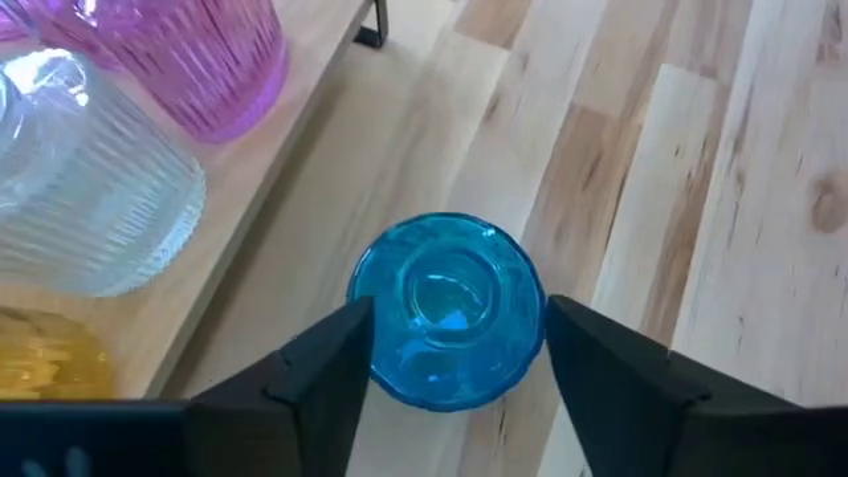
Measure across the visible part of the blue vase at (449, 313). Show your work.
Actual size ≈ 5.3 cm
Edges: (420, 215), (478, 406)
Size in pixels = √((478 − 420)² + (406 − 215)²) = 200 px
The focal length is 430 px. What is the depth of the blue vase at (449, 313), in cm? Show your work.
Distance from the camera = focal length × actual size ÷ size in pixels = 430 × 5.3 ÷ 200 = 11.4 cm
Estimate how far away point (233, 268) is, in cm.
22.1
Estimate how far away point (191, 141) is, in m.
0.188
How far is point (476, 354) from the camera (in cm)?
11.1
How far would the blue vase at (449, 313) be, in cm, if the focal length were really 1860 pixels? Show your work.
Distance from the camera = focal length × actual size ÷ size in pixels = 1860 × 5.3 ÷ 200 = 49.3 cm
